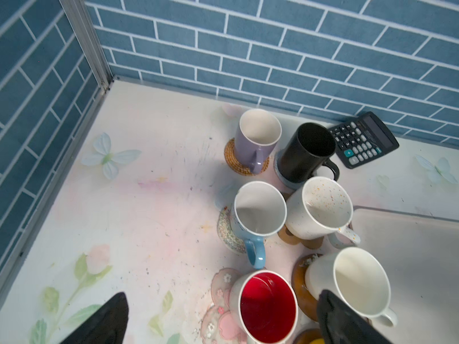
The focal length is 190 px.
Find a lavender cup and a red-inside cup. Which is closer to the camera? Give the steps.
Lavender cup: at (260, 130), depth ≈ 43.5 cm
Red-inside cup: at (268, 299), depth ≈ 33.3 cm
Compare the depths: 33.3 < 43.5
Closer to the camera: red-inside cup
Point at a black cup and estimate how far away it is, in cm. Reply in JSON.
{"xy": [318, 139], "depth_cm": 41.2}
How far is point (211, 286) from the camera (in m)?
0.34
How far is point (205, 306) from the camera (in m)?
0.33
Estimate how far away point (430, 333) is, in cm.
36.1
